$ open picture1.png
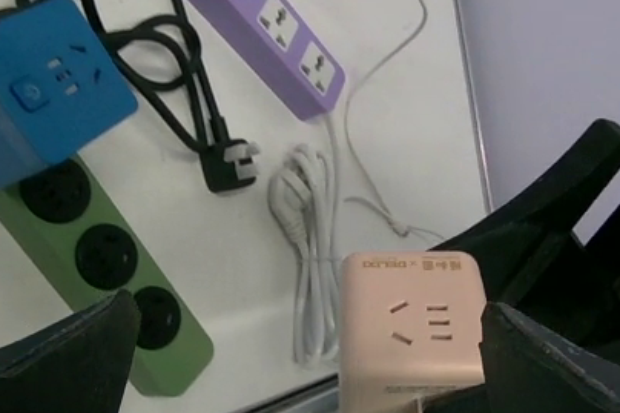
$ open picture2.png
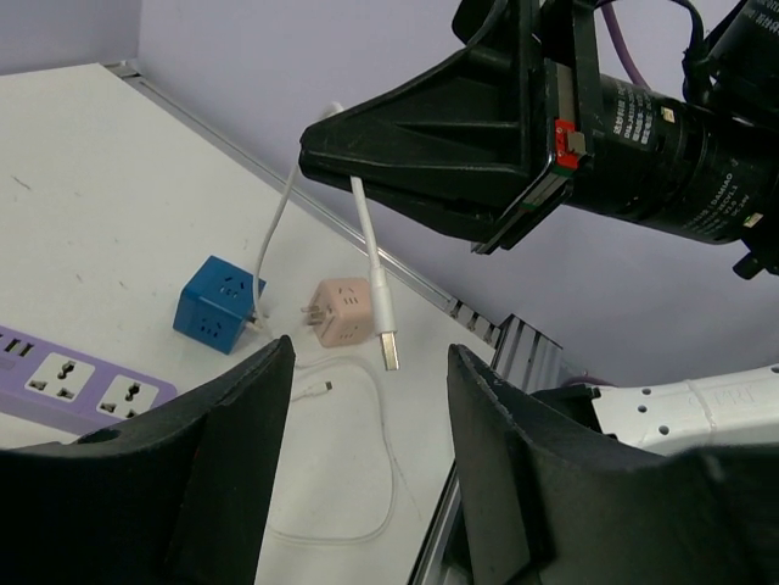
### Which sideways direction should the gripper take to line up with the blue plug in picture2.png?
left

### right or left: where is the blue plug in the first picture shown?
left

